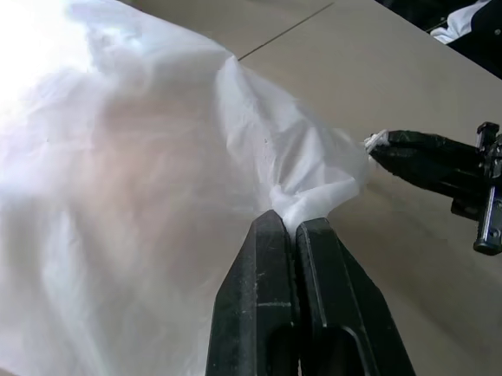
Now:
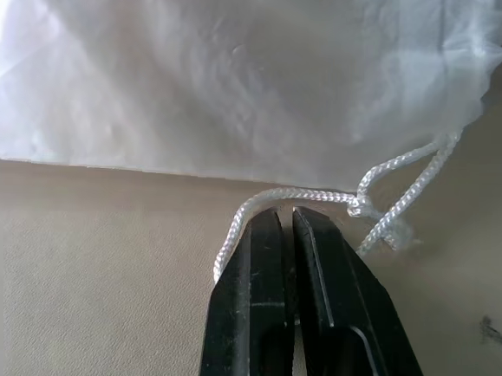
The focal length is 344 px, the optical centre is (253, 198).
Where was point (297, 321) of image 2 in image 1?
on the gripper
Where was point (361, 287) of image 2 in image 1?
on the gripper
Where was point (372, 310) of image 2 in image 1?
on the gripper
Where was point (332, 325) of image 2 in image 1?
on the gripper
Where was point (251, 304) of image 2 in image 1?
on the gripper
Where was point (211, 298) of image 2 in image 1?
on the gripper
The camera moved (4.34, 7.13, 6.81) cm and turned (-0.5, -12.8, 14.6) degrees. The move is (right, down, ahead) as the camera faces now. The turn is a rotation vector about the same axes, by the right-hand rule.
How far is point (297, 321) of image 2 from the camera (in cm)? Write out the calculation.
Match in image 1: it moves with the camera, so can't triangulate
Estimated depth ≈ 7.6 cm
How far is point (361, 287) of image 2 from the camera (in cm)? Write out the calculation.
Match in image 1: it moves with the camera, so can't triangulate
Estimated depth ≈ 6.5 cm
